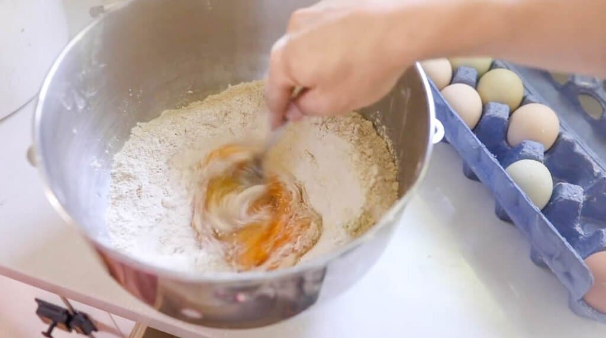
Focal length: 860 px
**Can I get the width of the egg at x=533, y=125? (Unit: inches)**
1.8 inches

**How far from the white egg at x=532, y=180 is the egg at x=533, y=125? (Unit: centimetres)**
6.6 centimetres

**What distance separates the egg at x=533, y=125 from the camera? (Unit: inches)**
30.0 inches

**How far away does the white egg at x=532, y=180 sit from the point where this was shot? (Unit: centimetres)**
71.8 centimetres

